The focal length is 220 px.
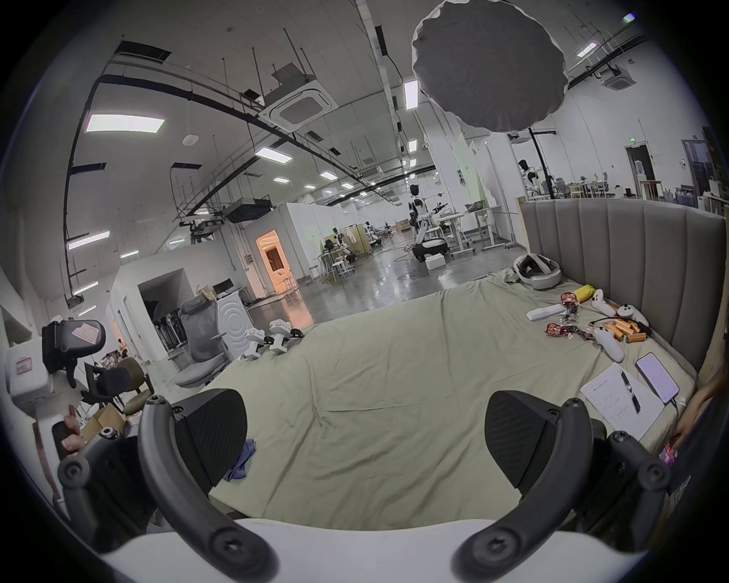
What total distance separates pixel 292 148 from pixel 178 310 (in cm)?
677.5

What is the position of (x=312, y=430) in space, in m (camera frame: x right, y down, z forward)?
(-0.148, 0.391, 0.520)

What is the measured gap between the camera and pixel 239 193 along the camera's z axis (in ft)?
21.82

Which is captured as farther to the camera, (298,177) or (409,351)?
(298,177)

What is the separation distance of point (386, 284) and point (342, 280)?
83.24 inches

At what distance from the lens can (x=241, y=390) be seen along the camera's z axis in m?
0.85

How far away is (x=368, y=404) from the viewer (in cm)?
56.4

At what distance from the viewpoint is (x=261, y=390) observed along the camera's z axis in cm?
80.7

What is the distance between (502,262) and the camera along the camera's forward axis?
2.64m

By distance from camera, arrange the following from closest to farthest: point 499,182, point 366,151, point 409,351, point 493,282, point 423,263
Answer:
1. point 409,351
2. point 493,282
3. point 499,182
4. point 423,263
5. point 366,151

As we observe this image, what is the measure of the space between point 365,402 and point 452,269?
119.96 inches

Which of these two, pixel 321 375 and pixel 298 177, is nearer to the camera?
pixel 321 375

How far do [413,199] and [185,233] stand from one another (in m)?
7.53

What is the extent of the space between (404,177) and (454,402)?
317.68 inches

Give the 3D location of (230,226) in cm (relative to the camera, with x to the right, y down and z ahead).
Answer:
(-504.3, -246.7, 688.6)

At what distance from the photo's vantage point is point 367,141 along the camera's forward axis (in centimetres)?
718.6

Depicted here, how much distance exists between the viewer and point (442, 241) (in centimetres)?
406.5

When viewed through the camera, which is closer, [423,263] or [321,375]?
[321,375]

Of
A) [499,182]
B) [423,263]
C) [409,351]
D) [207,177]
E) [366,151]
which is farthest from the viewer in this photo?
[366,151]

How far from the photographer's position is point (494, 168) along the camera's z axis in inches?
106.57

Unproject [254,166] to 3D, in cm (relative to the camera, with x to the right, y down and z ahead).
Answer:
(-394.8, -452.8, 626.9)

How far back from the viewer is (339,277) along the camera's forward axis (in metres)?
6.38

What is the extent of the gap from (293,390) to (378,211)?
25.352ft
